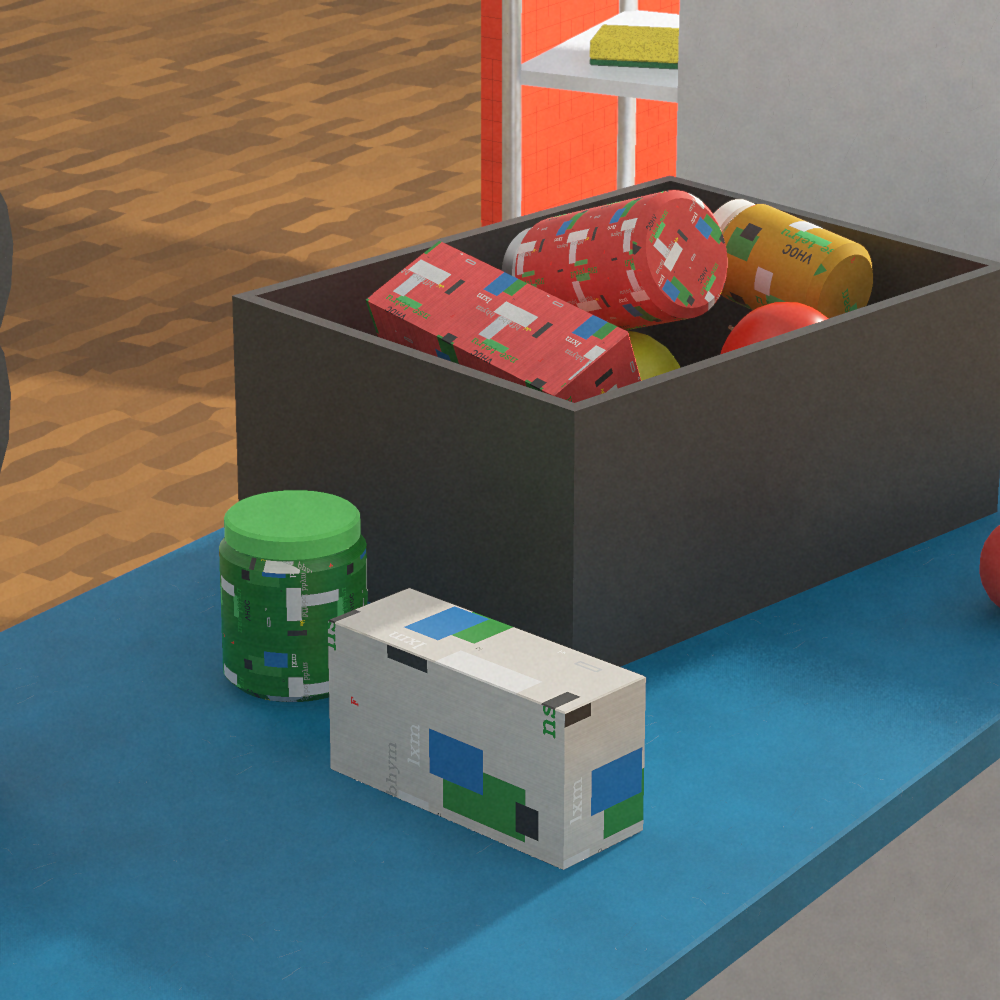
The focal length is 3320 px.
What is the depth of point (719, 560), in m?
2.000
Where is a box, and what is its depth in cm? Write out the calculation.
Position in the image: (488, 726)
Edge pixels: (329, 670), (643, 788)
Size in pixels = sqrt((643 - 329)**2 + (788 - 670)**2) = 335 px
Real size ~ 18.8 cm
Distance from the camera = focal length * real size / size in pixels = 3320 * 18.8 / 335 = 186.3 cm
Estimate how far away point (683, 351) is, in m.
2.353
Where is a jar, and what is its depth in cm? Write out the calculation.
Position in the image: (287, 589)
Edge pixels: (293, 490), (293, 701)
Size in pixels = 701 - 490 = 211 px
Real size ~ 12.5 cm
Distance from the camera = focal length * real size / size in pixels = 3320 * 12.5 / 211 = 196.7 cm
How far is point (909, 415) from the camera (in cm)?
209.7
